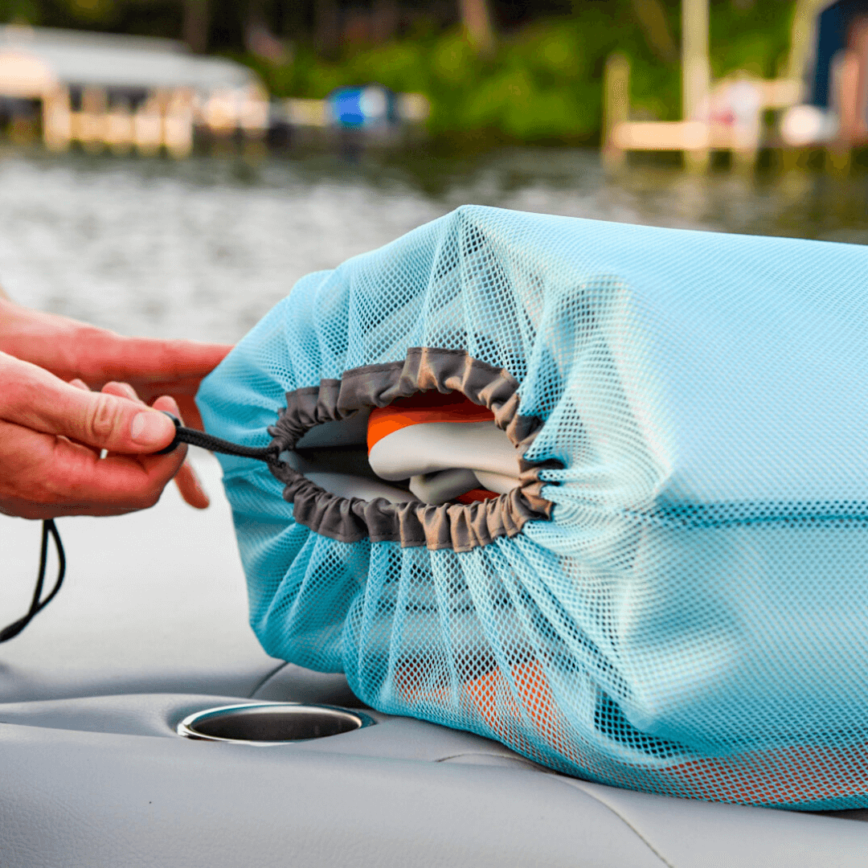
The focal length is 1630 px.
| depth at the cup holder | 31.6 in. |
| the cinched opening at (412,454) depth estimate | 30.2 in. |
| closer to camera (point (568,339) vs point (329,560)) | Point (568,339). |
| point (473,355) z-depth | 28.6 in. |
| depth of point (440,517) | 29.5 in. |
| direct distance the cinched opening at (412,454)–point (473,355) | 2.6 in. |
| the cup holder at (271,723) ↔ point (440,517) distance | 5.7 in. |
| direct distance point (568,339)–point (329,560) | 7.6 in. |
